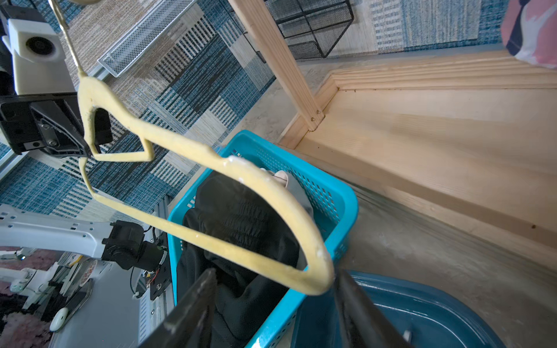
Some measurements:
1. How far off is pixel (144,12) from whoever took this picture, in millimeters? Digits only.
601
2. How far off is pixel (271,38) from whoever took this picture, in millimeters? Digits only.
348
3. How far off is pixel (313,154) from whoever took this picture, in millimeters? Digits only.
430
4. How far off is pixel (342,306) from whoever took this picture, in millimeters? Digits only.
78
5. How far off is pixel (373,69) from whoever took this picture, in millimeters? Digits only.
389
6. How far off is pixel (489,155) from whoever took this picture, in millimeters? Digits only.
243
